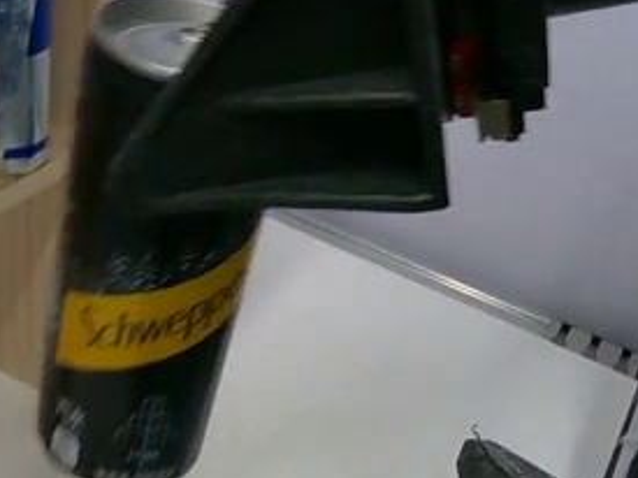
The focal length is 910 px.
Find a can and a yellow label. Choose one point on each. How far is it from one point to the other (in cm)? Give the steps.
Can: at (151, 284), depth ≈ 24.1 cm
Yellow label: at (110, 330), depth ≈ 25.2 cm
Offset in the image plane ≈ 1.7 cm
Depth offset = 25.2 - 24.1 = 1.1 cm
Total distance = √(offset in the image plane² + depth offset²) = √(1.7² + 1.1²) = 2.0 cm
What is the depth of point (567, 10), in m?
0.198
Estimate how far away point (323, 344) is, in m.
0.760
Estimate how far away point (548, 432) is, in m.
0.721
